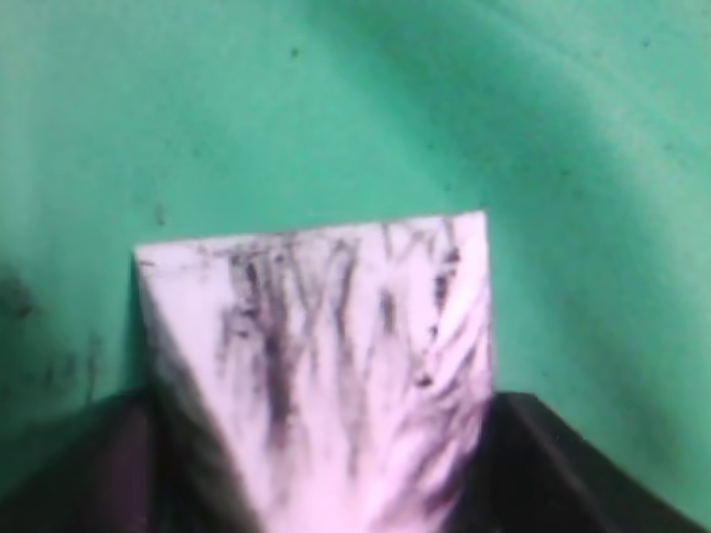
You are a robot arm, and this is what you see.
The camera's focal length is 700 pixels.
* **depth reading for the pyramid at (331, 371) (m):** 0.104
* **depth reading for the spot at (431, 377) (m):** 0.109
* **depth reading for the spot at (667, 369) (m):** 0.130
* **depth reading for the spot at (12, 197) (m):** 0.114
